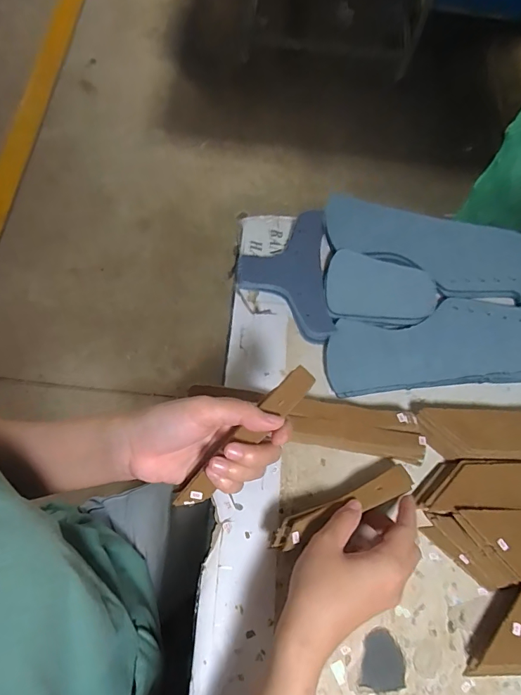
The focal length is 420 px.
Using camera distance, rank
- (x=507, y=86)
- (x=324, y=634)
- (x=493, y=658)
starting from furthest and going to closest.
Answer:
(x=507, y=86), (x=493, y=658), (x=324, y=634)

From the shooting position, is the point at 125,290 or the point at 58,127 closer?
the point at 125,290

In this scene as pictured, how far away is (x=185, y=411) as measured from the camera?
0.265 m

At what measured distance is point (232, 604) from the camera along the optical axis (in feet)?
0.978

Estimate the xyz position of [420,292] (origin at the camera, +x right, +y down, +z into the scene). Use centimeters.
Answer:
(15.8, -4.7, 44.8)

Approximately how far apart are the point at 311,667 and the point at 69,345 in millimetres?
1396

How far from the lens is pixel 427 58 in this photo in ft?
6.972

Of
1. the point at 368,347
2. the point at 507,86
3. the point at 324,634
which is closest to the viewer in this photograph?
the point at 324,634

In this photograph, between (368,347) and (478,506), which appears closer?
(478,506)

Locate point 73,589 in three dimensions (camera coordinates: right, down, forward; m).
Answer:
(-0.108, 0.140, 0.212)

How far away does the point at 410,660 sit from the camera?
293 mm

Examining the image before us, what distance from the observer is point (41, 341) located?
1.414 meters

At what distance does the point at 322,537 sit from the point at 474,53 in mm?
2416

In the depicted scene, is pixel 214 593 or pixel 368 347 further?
pixel 368 347

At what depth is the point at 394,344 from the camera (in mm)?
418

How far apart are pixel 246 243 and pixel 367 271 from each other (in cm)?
12.9

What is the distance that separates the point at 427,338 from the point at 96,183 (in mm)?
1532

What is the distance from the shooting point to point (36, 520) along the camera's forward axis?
0.212 metres

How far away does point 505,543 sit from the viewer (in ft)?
1.051

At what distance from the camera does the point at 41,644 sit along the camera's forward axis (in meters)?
0.177

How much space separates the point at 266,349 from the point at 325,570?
0.216 meters

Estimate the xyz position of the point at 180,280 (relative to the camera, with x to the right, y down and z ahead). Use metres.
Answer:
(-0.295, -0.217, 1.518)

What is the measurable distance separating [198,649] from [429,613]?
18.4cm
